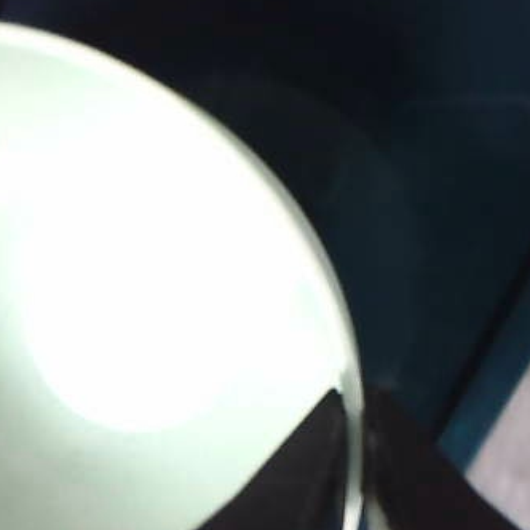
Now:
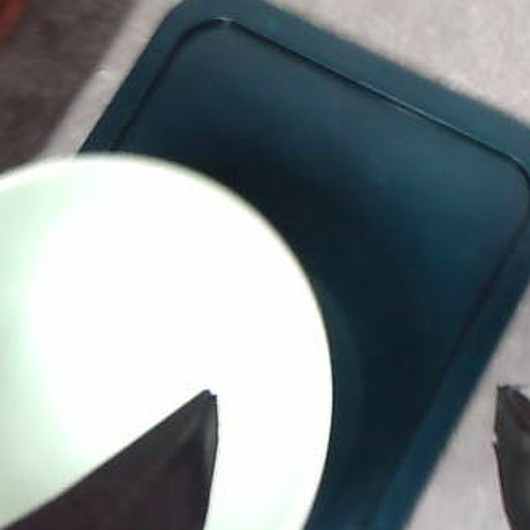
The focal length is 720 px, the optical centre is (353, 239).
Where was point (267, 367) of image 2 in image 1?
[281, 257]
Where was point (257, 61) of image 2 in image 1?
out of view
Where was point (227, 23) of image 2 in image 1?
out of view
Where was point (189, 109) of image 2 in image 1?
out of view
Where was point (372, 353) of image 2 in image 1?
[440, 206]
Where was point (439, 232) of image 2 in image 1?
out of view
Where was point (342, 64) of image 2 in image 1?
out of view
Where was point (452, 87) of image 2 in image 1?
out of view
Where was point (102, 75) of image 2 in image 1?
out of view
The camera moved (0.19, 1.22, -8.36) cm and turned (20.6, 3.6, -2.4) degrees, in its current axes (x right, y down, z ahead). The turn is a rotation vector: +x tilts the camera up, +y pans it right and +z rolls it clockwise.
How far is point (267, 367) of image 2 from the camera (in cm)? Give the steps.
Same point in image 1: (281, 257)
Lens distortion: small
Without the rotation = (281, 257) rotated by (-20.6, -3.6, 2.4) degrees = (220, 527)
Disparity in y = 527 − 367 = 160 px
Pixels from centre = 527 − 239 = 288 px
Depth = (focal length × move down − pixels from centre × move ahead) / disparity = (720 × 1.22 − 288 × (-8.36)) / 160 = (878.4 − (-2407.68)) / 160 = 3286.08 / 160 = 20.5 cm
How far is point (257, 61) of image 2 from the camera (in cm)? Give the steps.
Same point in image 1: out of view, so can't triangulate
Depth by eye ≈ 25.8 cm
